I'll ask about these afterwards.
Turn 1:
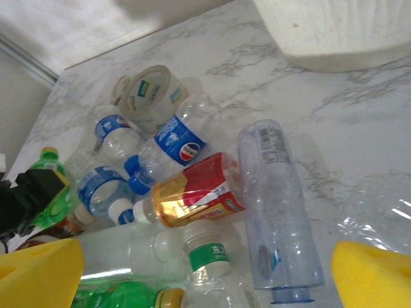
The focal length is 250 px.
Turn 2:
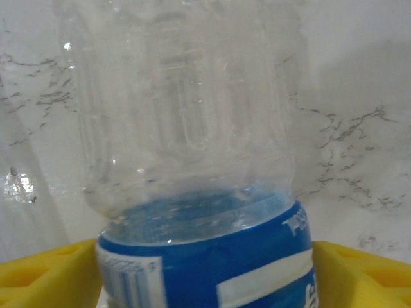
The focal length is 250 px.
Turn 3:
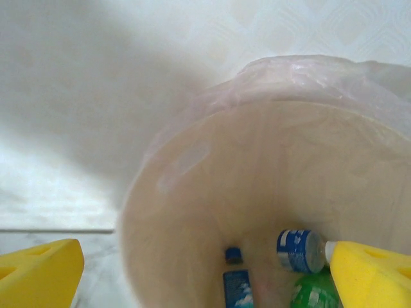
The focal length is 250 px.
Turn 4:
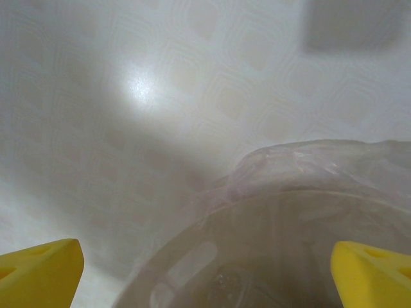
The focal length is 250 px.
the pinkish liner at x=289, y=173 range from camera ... 24 cm
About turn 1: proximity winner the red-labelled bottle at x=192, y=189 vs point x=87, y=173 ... the red-labelled bottle at x=192, y=189
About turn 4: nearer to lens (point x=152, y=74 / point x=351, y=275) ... point x=351, y=275
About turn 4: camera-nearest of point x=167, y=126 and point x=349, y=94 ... point x=349, y=94
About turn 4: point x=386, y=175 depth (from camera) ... 21 cm
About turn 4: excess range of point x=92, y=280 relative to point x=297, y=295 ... 11 cm
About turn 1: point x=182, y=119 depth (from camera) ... 30 cm
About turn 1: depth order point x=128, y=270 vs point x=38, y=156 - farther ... point x=38, y=156
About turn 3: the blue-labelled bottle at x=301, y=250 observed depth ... 38 cm
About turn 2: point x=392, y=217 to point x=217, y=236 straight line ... 10 cm
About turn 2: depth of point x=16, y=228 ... 11 cm
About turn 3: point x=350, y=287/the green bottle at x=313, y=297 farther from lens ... the green bottle at x=313, y=297
